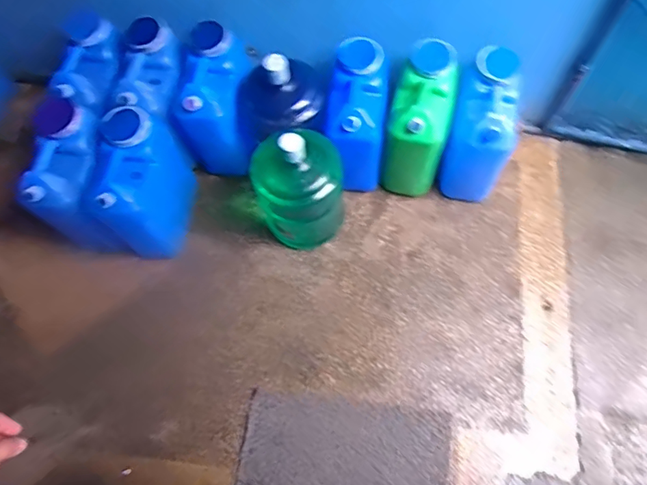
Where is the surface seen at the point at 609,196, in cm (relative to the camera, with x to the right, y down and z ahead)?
(100.8, -16.2, 166.4)

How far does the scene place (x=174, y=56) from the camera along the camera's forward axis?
164.4 centimetres

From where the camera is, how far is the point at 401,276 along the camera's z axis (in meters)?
1.61

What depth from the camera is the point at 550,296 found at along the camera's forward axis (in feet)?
5.17

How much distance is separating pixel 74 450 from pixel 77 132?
91.2 centimetres

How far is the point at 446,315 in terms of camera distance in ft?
5.19

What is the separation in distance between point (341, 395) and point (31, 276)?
107.0cm

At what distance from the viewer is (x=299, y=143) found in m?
1.32

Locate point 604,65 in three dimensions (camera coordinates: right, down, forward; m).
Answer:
(0.861, -0.542, 1.443)

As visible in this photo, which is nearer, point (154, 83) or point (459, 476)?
point (459, 476)

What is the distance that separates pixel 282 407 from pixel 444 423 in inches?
19.21

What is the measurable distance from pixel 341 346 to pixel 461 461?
0.48 m

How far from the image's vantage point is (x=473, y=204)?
171.6 cm

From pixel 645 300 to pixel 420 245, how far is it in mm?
762

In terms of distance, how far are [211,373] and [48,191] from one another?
0.70 meters

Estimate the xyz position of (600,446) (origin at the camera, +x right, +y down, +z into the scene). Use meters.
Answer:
(0.813, 0.594, 1.402)

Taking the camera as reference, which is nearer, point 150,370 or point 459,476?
point 459,476

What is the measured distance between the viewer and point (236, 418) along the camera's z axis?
4.970 ft

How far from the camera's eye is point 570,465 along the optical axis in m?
1.39

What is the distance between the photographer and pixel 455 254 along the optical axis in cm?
164.6
